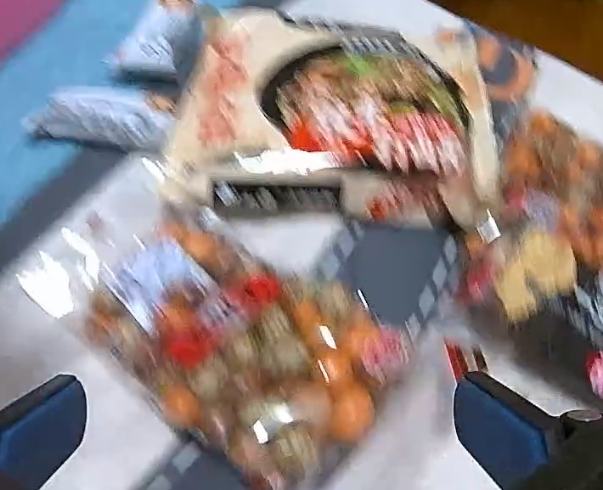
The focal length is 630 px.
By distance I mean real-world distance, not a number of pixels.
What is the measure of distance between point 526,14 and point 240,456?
4.472 ft

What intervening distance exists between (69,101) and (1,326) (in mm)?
138

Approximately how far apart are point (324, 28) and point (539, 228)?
177 mm

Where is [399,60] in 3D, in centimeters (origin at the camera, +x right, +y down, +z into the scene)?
(5.8, -10.7, 35.4)

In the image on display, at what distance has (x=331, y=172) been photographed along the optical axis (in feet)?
1.001

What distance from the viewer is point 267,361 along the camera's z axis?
0.789 ft

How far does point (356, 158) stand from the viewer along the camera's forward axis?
0.307 meters

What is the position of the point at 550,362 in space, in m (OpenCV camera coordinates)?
(0.108, 0.050, 0.255)

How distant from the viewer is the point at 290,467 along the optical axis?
212 millimetres

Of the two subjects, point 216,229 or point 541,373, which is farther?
point 216,229

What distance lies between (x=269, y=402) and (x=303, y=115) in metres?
0.155

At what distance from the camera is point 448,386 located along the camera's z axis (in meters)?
0.268

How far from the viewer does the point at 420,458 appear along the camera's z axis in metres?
0.248

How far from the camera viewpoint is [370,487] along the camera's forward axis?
23.5 centimetres

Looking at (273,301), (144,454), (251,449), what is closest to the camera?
(251,449)

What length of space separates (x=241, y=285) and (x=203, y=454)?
7.5 cm

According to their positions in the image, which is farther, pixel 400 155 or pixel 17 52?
pixel 17 52

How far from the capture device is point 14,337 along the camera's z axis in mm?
269

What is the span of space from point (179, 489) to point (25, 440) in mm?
143

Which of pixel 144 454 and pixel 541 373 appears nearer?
pixel 144 454

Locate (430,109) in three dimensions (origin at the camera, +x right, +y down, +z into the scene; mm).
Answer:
(69, -72, 329)

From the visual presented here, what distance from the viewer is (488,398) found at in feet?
0.379

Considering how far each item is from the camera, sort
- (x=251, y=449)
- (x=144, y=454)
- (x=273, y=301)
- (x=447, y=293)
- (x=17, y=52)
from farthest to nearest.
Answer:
(x=17, y=52)
(x=447, y=293)
(x=273, y=301)
(x=144, y=454)
(x=251, y=449)
